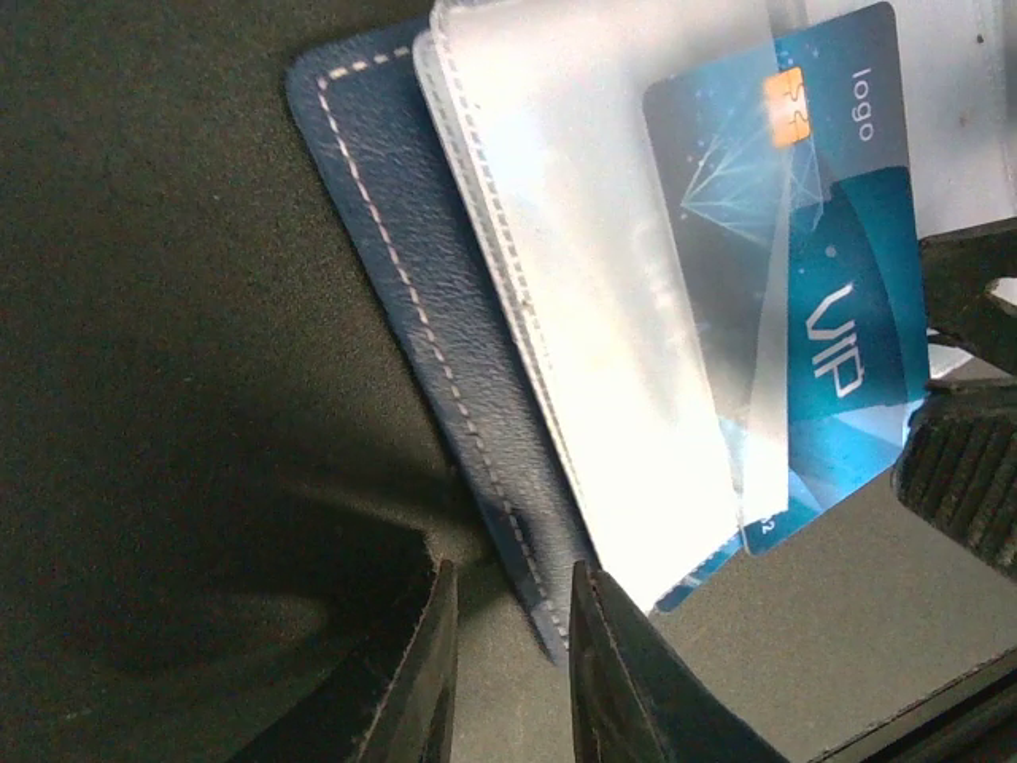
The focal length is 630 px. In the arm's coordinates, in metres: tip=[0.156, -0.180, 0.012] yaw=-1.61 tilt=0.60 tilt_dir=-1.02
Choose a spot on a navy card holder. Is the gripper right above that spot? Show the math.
Navy card holder: pixel (396, 271)
Spot straight below the gripper: (492, 582)
Offset right in the image ≈ -0.018 m
Offset up in the image ≈ 0.049 m
Image right, in the arm's axes = (cos(yaw), sin(yaw)) = (cos(-1.61), sin(-1.61)) = (-0.039, -0.999)
Image up, in the arm's axes = (-sin(yaw), cos(yaw)) = (0.999, -0.039)
Move = offset right * image right + offset up * image up = -0.018 * (-0.039, -0.999) + 0.049 * (0.999, -0.039) = (0.050, 0.016) m
New position = tip + move = (0.156, -0.180) + (0.050, 0.016) = (0.206, -0.164) m
Length of the move = sqrt(0.050^2 + 0.016^2) = 0.052 m
Lined up (within 0.02 m)? 0.052 >= 0.02, so no
